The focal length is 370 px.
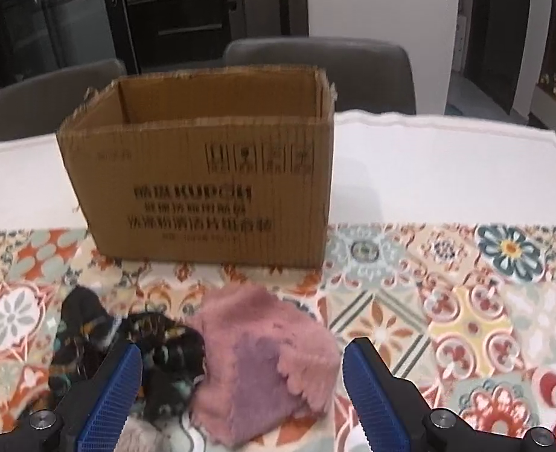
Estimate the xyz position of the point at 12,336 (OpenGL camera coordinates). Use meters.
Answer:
(-0.263, -0.109, -0.291)

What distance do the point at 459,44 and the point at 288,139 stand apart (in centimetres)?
371.3

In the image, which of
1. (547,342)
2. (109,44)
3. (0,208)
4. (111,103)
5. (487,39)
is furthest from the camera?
(487,39)

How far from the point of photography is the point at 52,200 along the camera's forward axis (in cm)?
46.2

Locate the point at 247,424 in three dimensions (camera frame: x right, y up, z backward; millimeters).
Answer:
(-18, -136, -230)

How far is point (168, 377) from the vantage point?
228 millimetres

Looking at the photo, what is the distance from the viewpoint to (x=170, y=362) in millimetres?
234

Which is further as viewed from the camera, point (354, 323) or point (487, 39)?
point (487, 39)

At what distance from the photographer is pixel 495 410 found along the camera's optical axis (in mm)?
236

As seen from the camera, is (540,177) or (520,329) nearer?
(520,329)

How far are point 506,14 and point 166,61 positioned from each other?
10.151ft

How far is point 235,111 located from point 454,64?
11.847 ft

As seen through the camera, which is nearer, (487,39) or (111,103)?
(111,103)

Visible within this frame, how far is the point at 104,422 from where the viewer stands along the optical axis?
7.6 cm

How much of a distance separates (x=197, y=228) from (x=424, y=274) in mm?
223

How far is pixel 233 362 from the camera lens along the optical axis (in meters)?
0.27

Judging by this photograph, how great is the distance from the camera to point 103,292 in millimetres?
337

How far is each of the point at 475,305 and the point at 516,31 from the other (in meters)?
3.04

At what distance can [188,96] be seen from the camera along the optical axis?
0.39m

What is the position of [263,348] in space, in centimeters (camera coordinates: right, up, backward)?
(-1.0, -9.4, -27.5)

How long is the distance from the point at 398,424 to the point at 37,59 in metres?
1.93

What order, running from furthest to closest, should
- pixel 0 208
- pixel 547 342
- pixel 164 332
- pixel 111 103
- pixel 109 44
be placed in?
1. pixel 109 44
2. pixel 0 208
3. pixel 111 103
4. pixel 547 342
5. pixel 164 332

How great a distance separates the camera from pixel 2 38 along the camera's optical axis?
4.116ft
